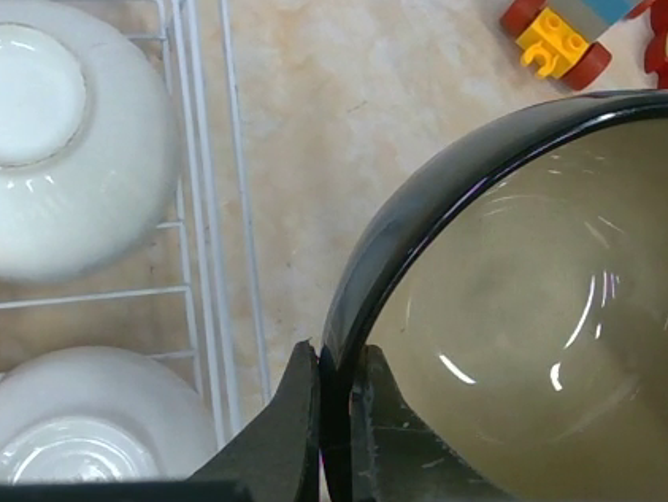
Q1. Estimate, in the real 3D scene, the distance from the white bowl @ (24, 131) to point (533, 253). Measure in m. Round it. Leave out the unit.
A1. 0.18

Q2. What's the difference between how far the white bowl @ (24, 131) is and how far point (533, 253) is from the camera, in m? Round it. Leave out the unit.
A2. 0.07

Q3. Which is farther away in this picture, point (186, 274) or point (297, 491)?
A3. point (186, 274)

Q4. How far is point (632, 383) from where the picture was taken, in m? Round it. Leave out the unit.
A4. 0.18

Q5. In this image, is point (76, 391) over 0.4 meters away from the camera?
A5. no

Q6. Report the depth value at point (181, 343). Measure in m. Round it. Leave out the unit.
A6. 0.33

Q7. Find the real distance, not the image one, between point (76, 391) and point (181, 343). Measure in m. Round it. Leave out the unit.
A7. 0.08

